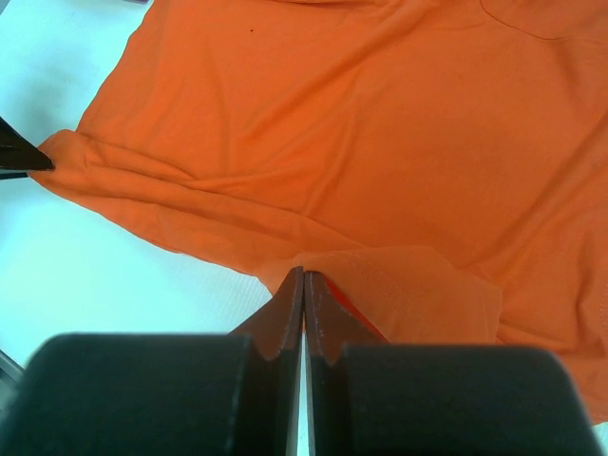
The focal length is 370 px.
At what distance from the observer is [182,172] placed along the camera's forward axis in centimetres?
37.8

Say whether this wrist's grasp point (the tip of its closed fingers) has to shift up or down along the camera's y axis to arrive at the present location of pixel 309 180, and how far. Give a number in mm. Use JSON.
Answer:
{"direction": "up", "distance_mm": 67}

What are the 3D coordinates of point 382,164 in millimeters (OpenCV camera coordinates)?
(69, -61, 332)

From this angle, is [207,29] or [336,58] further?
[207,29]

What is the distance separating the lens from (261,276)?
0.330 meters

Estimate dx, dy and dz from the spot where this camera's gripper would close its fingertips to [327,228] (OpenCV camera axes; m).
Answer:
(0.021, -0.022, 0.173)

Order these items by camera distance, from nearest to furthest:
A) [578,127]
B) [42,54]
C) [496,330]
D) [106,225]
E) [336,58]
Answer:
[496,330], [578,127], [336,58], [106,225], [42,54]

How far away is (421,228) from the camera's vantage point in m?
0.309

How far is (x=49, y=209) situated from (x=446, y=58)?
45.3cm

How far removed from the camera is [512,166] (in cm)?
30.3

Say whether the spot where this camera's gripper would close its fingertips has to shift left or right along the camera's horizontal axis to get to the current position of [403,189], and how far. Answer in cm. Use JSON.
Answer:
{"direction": "right", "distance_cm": 8.7}

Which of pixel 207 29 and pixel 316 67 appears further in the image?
pixel 207 29

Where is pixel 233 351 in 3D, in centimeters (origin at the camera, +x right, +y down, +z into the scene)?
(-0.7, 1.1, 3.4)

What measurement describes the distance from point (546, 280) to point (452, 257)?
0.068m

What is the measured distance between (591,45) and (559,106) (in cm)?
6.1

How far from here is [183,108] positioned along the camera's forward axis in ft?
1.337

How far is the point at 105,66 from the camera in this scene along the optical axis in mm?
461

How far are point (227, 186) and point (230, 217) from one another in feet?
0.106

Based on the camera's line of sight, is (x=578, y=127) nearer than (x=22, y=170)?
Yes

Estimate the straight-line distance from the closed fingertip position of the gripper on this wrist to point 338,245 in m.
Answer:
0.171

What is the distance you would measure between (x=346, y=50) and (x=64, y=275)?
1.228 feet

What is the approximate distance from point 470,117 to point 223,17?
0.988ft

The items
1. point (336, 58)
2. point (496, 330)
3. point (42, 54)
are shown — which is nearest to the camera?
point (496, 330)

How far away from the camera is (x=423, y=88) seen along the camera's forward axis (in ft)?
1.121

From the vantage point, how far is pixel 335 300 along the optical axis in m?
0.105

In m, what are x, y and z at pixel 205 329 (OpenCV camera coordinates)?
(-0.091, 0.087, 0.337)

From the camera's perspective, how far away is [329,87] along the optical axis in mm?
365
